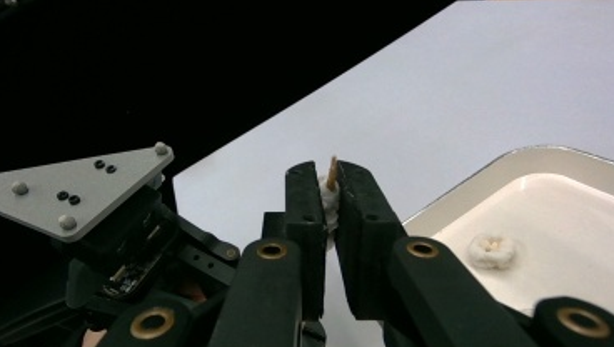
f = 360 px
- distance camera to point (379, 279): 8.4 cm.
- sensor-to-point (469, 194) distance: 24.1 cm.
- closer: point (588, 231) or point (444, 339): Point (444, 339).
